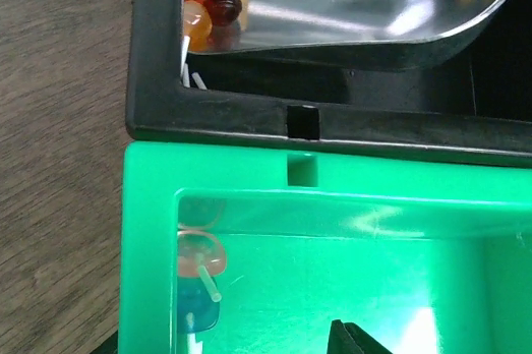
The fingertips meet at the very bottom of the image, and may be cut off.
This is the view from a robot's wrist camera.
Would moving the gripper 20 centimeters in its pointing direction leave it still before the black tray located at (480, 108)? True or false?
False
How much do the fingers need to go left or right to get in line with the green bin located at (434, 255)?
Right: 7.8 centimeters
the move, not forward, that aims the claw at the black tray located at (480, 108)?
Right: 10.5 centimeters and up: 3.7 centimeters
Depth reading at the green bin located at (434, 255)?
15.8 centimeters
